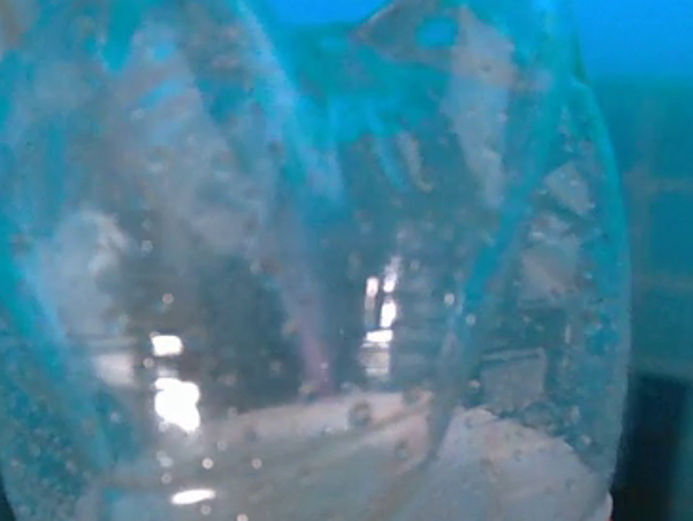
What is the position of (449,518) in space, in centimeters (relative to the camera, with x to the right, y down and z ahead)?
(0.8, 2.0, 5.7)

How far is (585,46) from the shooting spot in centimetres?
21.9

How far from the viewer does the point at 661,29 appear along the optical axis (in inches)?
8.20

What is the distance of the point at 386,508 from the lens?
57 mm

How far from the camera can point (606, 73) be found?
0.725 ft

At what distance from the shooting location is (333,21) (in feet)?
0.83

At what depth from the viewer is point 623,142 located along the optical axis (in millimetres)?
229

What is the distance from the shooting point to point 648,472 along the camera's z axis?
28.9cm

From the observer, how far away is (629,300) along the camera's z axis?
25.5 centimetres
